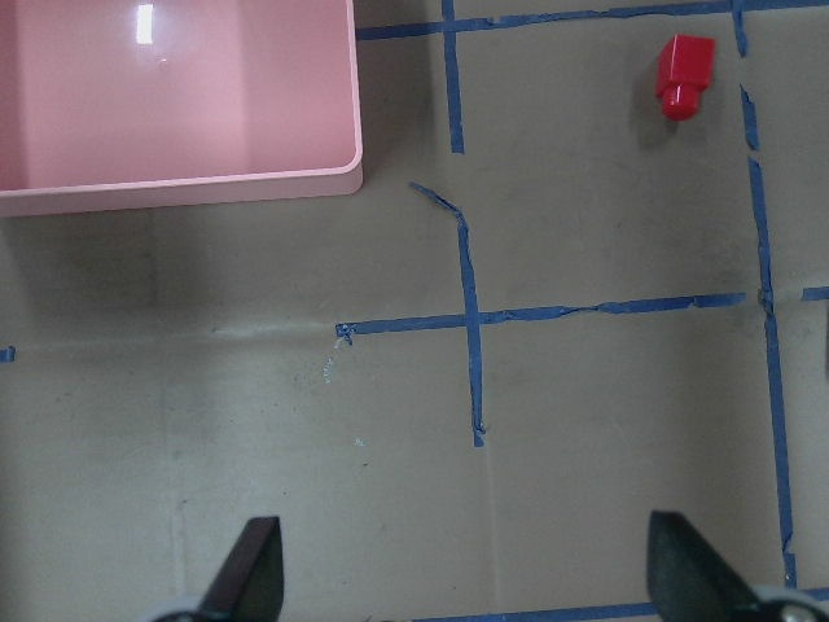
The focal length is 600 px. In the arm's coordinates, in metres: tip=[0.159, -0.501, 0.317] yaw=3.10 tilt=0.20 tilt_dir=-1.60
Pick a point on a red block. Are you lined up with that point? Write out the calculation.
Red block: at (687, 58)
Spot straight below the gripper: (436, 420)
Gap right in the image ≈ 0.196 m
Gap up in the image ≈ 0.269 m
Image right, in the arm's axes = (cos(yaw), sin(yaw)) = (cos(3.10), sin(3.10)) = (-0.999, 0.042)
Image up, in the arm's axes = (-sin(yaw), cos(yaw)) = (-0.042, -0.999)
Move = gap right × image right + gap up × image up = 0.196 × (-0.999, 0.042) + 0.269 × (-0.042, -0.999) = (-0.207, -0.260) m
Goal = tip + move = (0.159, -0.501) + (-0.207, -0.260) = (-0.048, -0.761) m
Length of the move = √((-0.207)² + (-0.260)²) = 0.332 m
Lined up (within 0.02 m)? 0.332 ≥ 0.02, so no
